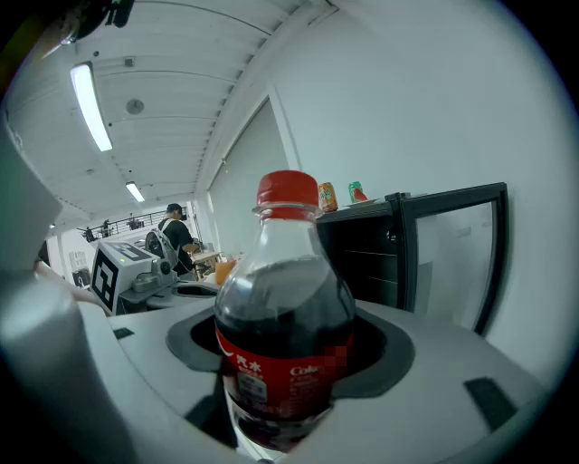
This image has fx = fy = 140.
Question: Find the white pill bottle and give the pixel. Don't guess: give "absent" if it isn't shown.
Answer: absent

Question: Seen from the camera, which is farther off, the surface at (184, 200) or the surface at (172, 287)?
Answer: surface at (184, 200)

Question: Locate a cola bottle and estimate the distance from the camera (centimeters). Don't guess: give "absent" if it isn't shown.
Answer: (284, 335), 6 centimetres

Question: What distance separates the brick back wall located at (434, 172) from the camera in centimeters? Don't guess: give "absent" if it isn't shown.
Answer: absent

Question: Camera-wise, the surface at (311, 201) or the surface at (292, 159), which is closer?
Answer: surface at (311, 201)

